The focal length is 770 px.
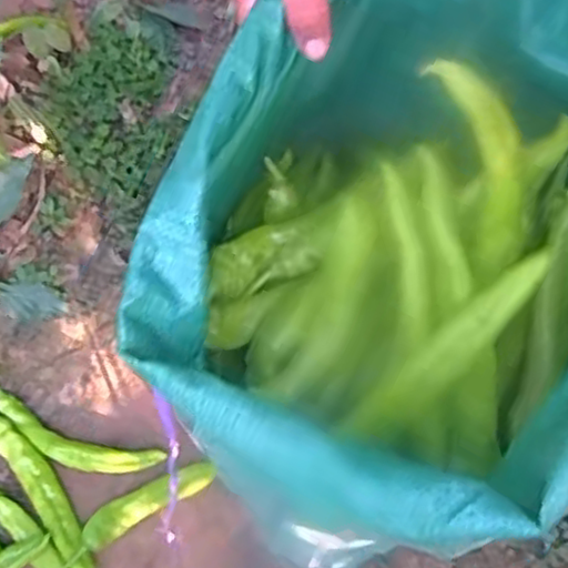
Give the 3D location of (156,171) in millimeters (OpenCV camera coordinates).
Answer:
(-177, -156, 1083)

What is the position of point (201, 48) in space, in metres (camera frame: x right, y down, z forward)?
(-0.127, -0.362, 1.207)

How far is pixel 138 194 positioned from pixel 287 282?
0.539 m

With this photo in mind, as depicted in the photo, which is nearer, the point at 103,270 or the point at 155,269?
the point at 155,269

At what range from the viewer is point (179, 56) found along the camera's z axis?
119.3 centimetres

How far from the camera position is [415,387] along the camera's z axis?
1.614 feet

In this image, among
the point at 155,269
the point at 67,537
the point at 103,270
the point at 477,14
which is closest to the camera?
the point at 155,269

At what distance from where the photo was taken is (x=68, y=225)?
108.2cm

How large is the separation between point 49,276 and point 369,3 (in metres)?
0.671

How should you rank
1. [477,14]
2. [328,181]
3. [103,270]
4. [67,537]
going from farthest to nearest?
[103,270]
[67,537]
[328,181]
[477,14]

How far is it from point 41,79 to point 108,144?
0.142m

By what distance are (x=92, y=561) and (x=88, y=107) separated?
0.638m

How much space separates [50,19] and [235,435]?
95.1cm

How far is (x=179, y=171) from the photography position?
0.490m

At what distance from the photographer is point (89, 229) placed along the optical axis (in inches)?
42.50

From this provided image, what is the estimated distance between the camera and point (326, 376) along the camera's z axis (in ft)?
1.810

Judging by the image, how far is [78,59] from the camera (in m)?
1.165

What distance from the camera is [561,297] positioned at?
57.4cm

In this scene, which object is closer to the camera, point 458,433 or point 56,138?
point 458,433

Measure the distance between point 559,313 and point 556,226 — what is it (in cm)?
6.6

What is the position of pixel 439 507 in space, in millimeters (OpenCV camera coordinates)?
(79, 114, 391)

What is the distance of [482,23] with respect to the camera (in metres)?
0.539

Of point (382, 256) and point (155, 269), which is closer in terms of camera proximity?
point (155, 269)
